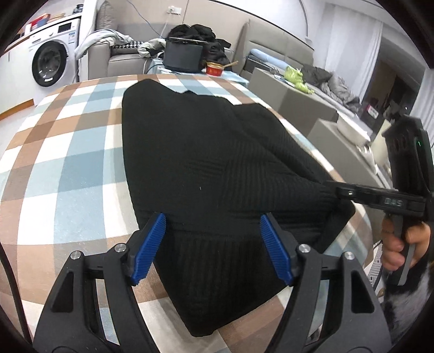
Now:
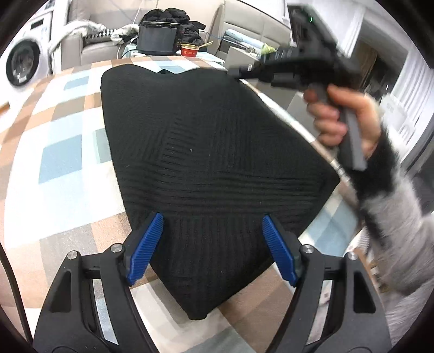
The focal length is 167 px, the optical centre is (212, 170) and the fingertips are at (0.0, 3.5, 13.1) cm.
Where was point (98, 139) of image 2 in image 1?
[116, 158]
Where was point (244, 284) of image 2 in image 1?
[245, 311]
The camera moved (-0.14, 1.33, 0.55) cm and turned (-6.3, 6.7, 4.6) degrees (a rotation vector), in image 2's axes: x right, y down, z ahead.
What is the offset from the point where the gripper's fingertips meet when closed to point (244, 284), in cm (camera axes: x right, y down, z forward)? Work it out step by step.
Same point in image 1: (245, 311)
Lens distortion: too large to triangulate
Depth by eye ≈ 12.0 cm
Right of the camera ≈ 2.8 cm
Down from the camera ≈ 10.1 cm
Offset = (right, down, depth) - fingertips = (2.8, 10.1, 12.0) - (0.0, 3.5, 13.1) = (2.8, 6.6, -1.1) cm
Is that point where the fingertips would close? no
